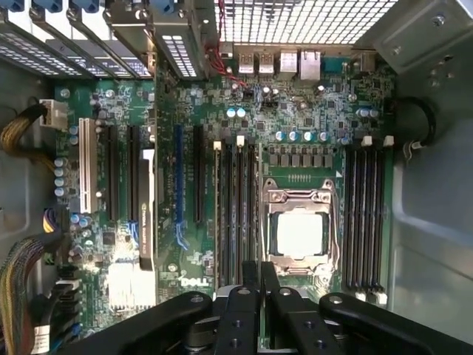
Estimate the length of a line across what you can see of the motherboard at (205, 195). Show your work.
Physical span ≈ 31.0 cm
Opposite edges: (67, 208), (391, 178)
Span in the image = sqrt((391 - 67)^2 + (208 - 178)^2) = 325 px
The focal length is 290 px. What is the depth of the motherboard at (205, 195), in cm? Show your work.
Depth = focal length * physical span / span in the image = 290 * 31.0 / 325 = 27.7 cm
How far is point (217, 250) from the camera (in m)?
0.277
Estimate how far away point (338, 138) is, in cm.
27.7
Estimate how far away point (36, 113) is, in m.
0.216
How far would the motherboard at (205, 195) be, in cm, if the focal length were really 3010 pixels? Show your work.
Depth = focal length * physical span / span in the image = 3010 * 31.0 / 325 = 287.1 cm
